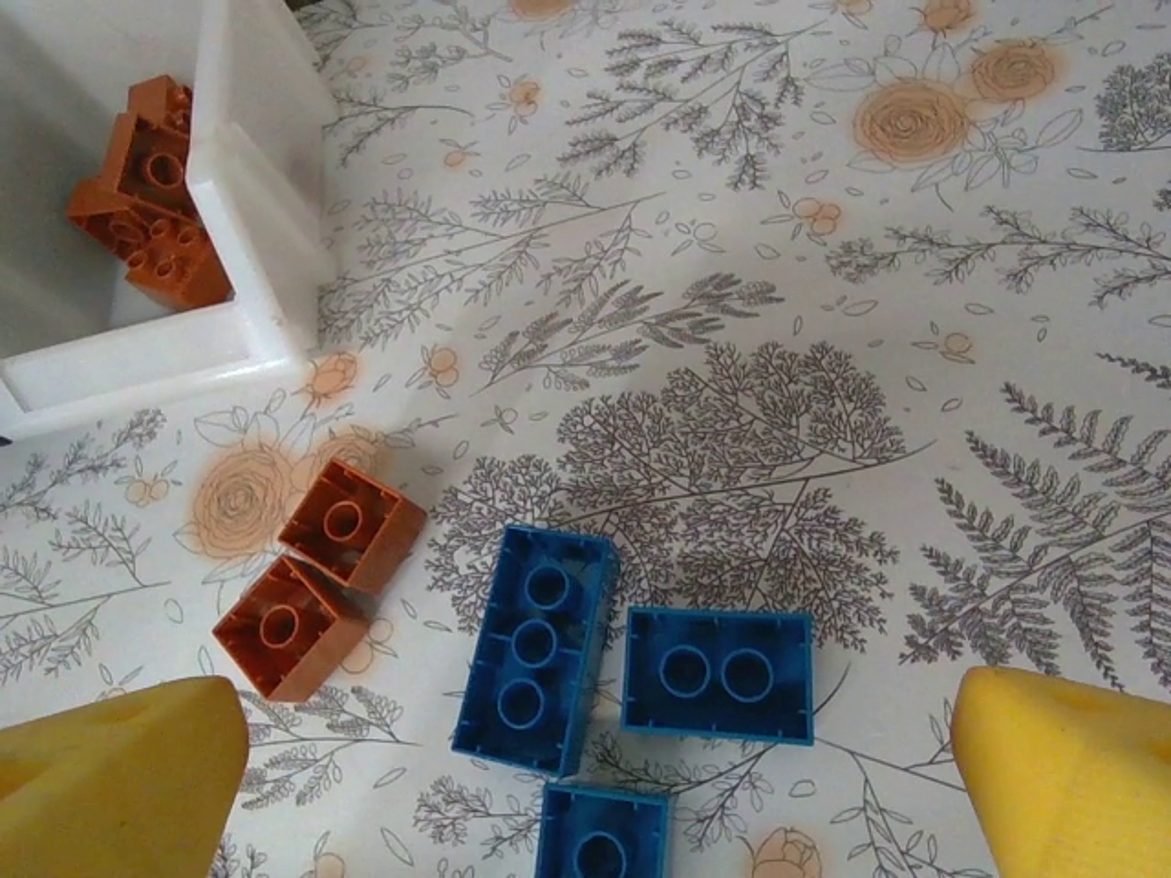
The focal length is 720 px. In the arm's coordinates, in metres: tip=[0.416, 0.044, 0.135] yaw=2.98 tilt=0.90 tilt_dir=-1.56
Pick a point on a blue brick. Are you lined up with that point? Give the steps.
Blue brick: pixel (542, 631)
Going straight down, the gripper lands at: (683, 738)
Error right in the picture ≈ -0.038 m
Error up in the picture ≈ 0.029 m
Picture right, in the arm's axes = (cos(yaw), sin(yaw)) = (cos(2.98), sin(2.98)) = (-0.987, 0.161)
Picture up, in the arm's axes = (-sin(yaw), cos(yaw)) = (-0.161, -0.987)
Move = error right × picture right + error up × picture up = -0.038 × (-0.987, 0.161) + 0.029 × (-0.161, -0.987) = (0.033, -0.035) m
Target = tip + move = (0.416, 0.044) + (0.033, -0.035) = (0.449, 0.009) m
Distance to move = √(0.033² + (-0.035)²) = 0.048 m
Lined up (within 0.02 m)? 0.048 ≥ 0.02, so no
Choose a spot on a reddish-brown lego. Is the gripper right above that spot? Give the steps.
Reddish-brown lego: pixel (355, 529)
Going straight down, the gripper lands at: (683, 738)
Error right in the picture ≈ -0.103 m
Error up in the picture ≈ 0.066 m
Picture right, in the arm's axes = (cos(yaw), sin(yaw)) = (cos(2.98), sin(2.98)) = (-0.987, 0.161)
Picture up, in the arm's axes = (-sin(yaw), cos(yaw)) = (-0.161, -0.987)
Move = error right × picture right + error up × picture up = -0.103 × (-0.987, 0.161) + 0.066 × (-0.161, -0.987) = (0.091, -0.082) m
Target = tip + move = (0.416, 0.044) + (0.091, -0.082) = (0.507, -0.038) m
Distance to move = √(0.091² + (-0.082)²) = 0.122 m
Lined up (within 0.02 m)? 0.122 ≥ 0.02, so no
